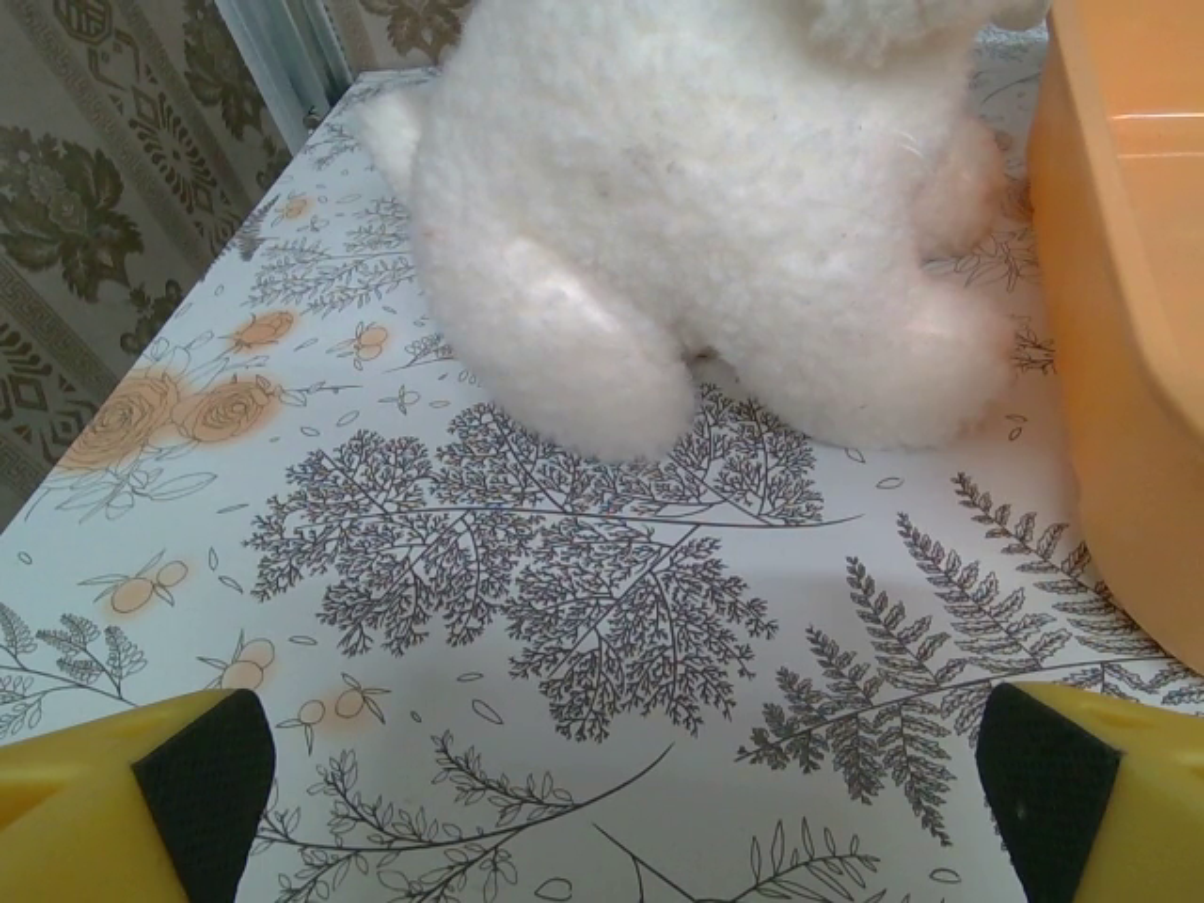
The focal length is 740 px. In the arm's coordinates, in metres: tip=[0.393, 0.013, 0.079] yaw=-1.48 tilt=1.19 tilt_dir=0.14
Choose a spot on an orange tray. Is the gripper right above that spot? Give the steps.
Orange tray: pixel (1125, 409)
Going straight down, the gripper lands at: (663, 849)
Gap right in the picture ≈ 0.091 m
Gap up in the picture ≈ 0.055 m
Picture right, in the arm's axes = (cos(yaw), sin(yaw)) = (cos(-1.48), sin(-1.48)) = (0.091, -0.996)
Picture up, in the arm's axes = (-sin(yaw), cos(yaw)) = (0.996, 0.091)
Move = gap right × picture right + gap up × picture up = 0.091 × (0.091, -0.996) + 0.055 × (0.996, 0.091) = (0.063, -0.086) m
Goal = tip + move = (0.393, 0.013) + (0.063, -0.086) = (0.456, -0.073) m
Distance to move = √(0.063² + (-0.086)²) = 0.107 m
Lined up (within 0.02 m)? 0.107 ≥ 0.02, so no
